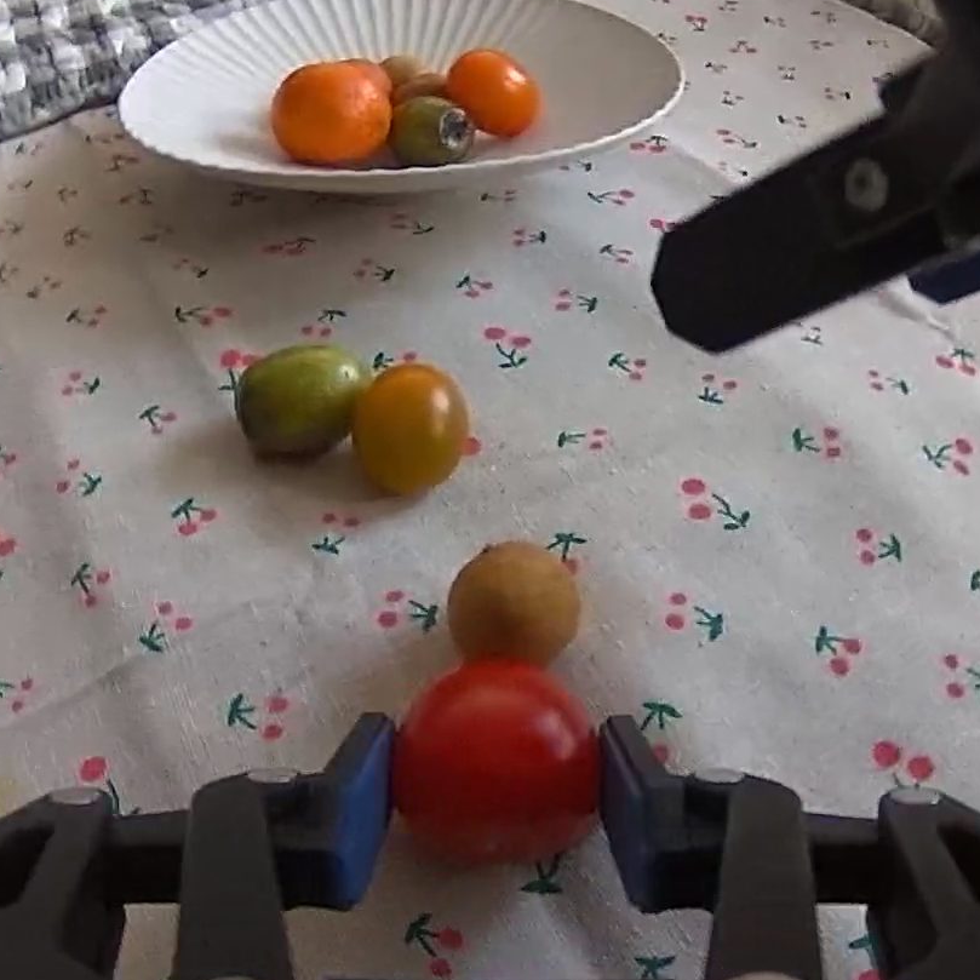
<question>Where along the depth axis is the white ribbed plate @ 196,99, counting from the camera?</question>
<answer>about 32.2 cm</answer>
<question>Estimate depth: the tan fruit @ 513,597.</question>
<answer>about 17.5 cm</answer>
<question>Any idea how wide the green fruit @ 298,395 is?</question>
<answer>about 3.1 cm</answer>
